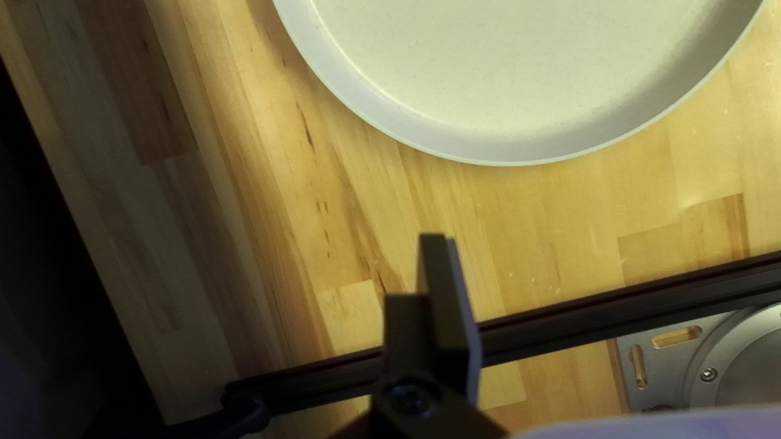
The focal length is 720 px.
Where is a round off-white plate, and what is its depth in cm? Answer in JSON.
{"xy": [513, 12], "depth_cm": 36.1}
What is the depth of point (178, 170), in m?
0.400
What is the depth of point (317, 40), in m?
0.359
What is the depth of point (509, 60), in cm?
36.9
